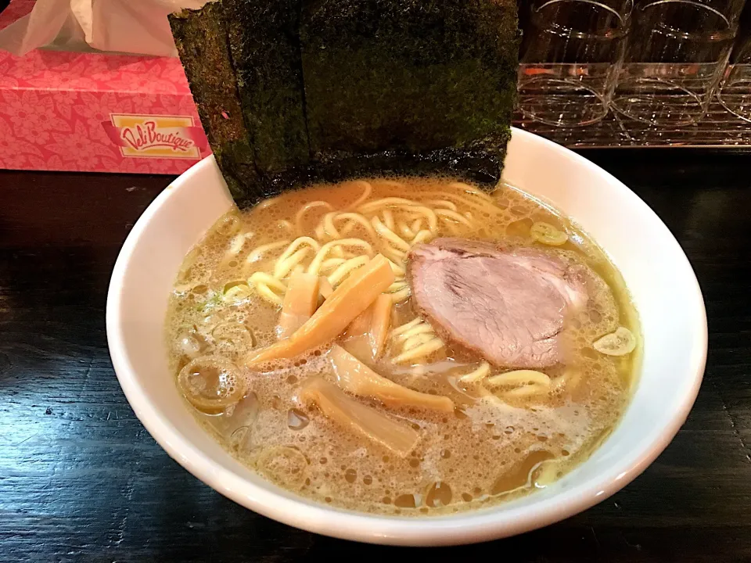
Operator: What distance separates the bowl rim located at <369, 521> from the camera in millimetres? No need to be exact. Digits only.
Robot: 225
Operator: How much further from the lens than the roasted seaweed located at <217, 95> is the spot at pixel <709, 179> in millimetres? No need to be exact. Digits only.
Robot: 109
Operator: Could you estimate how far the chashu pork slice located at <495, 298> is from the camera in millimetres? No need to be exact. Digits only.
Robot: 330
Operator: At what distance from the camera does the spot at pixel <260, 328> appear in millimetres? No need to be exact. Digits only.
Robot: 313
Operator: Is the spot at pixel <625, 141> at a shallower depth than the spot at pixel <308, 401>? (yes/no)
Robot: No
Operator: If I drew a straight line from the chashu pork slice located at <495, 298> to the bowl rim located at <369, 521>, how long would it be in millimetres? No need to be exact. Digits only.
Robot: 132
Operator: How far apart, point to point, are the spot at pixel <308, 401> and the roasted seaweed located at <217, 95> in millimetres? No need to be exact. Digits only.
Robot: 132
